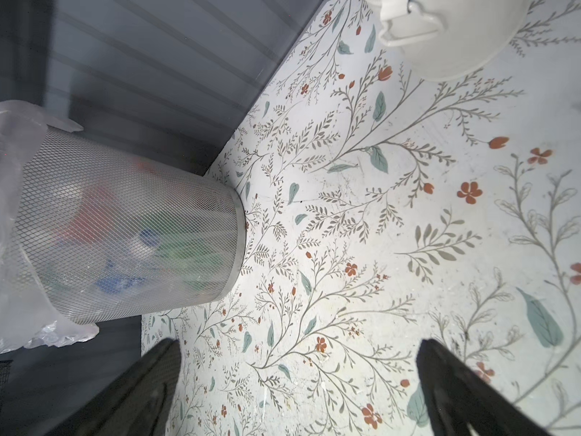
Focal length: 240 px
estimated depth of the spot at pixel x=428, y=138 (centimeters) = 22
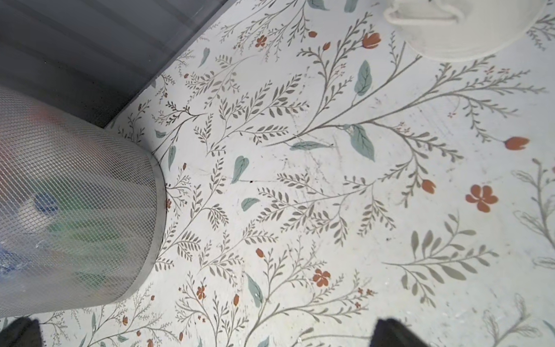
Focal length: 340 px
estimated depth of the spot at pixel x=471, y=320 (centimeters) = 26
